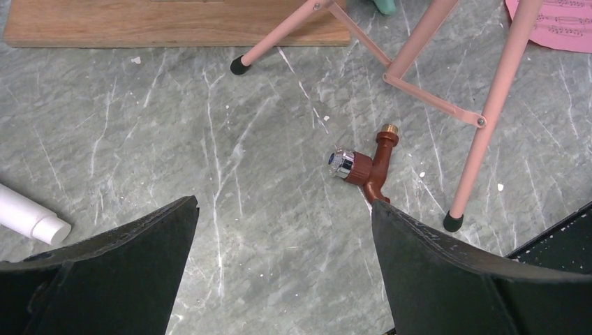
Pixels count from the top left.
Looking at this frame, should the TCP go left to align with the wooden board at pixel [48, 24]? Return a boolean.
true
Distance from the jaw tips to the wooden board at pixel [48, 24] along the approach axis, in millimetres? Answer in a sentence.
Looking down the gripper's axis, the fingertips are behind the wooden board at pixel [48, 24] by 300 mm.
